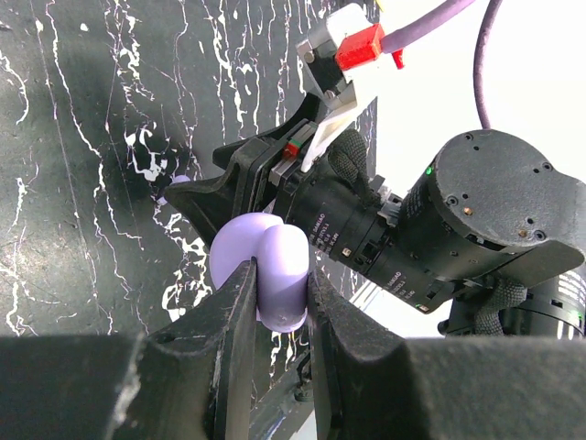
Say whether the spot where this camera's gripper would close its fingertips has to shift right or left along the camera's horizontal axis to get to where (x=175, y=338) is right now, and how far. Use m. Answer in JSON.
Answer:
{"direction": "left", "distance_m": 0.021}

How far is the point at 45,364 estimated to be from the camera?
0.032 meters

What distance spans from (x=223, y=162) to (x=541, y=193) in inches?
8.33

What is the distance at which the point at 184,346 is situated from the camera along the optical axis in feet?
0.216

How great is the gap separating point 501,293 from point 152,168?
25.1 cm

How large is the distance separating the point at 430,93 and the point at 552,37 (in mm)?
191

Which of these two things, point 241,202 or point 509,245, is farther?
point 241,202

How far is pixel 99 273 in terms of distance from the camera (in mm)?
254

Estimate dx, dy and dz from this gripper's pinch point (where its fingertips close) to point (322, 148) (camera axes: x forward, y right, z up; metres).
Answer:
(0.046, 0.022, 0.059)

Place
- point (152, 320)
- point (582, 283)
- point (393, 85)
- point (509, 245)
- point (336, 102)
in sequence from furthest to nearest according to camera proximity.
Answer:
point (393, 85)
point (152, 320)
point (582, 283)
point (336, 102)
point (509, 245)

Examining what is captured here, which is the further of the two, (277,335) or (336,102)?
(277,335)

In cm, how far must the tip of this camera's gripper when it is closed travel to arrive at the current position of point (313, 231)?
8.0

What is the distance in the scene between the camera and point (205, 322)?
84mm

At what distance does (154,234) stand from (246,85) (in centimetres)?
17.8

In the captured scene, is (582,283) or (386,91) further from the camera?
(386,91)

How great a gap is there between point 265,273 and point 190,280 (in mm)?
215

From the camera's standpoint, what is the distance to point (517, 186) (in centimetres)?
15.4

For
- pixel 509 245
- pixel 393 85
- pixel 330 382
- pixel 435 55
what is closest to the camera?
pixel 330 382

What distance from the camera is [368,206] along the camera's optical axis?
218mm

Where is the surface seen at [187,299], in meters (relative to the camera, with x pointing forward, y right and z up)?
(0.329, -0.091, -0.070)

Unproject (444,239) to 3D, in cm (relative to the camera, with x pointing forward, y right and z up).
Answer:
(16.7, 7.4, -0.8)

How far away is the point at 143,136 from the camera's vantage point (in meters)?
0.270

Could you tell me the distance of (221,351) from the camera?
0.070m

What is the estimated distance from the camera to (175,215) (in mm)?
305

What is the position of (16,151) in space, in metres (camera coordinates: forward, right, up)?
(0.202, -0.153, 0.040)

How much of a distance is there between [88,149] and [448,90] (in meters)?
0.627

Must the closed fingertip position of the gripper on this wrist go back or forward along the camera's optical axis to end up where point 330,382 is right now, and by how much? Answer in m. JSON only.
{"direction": "back", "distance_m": 0.077}
